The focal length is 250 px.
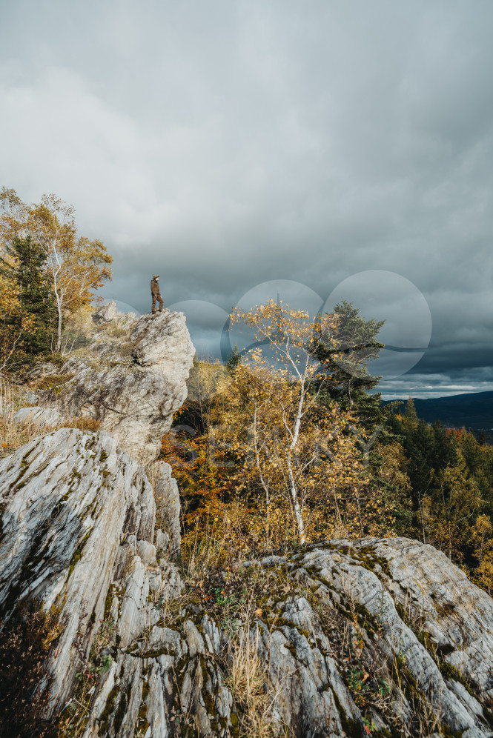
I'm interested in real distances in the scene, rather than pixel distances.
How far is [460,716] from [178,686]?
3.80 m

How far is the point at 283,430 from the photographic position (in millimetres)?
15625

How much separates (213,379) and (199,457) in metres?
9.61

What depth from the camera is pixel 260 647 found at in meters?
4.12

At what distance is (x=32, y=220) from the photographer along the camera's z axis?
76.2 feet

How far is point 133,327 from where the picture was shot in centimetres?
2244

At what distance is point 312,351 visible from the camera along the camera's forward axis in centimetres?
1335

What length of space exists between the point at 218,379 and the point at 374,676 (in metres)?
26.1

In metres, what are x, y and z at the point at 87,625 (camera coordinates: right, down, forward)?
(-2.51, 4.03, 4.00)

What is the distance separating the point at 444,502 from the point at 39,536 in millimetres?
49251

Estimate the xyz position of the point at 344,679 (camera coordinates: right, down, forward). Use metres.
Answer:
(1.45, 4.60, 3.76)

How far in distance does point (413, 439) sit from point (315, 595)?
47265 mm

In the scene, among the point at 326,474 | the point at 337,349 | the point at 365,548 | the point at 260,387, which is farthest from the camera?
the point at 337,349

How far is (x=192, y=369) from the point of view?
99.6ft

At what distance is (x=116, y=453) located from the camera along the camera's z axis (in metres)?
7.38

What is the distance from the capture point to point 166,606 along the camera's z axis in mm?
4684

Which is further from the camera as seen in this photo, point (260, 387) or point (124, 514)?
point (260, 387)

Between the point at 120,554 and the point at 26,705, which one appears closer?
the point at 26,705

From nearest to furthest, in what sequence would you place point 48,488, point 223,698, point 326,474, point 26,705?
point 26,705, point 223,698, point 48,488, point 326,474

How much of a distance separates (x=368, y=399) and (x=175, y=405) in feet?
49.1

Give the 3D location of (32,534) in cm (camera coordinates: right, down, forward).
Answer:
(-377, 292, 446)

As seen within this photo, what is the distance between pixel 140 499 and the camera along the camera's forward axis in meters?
7.94

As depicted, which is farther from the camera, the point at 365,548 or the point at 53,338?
the point at 53,338
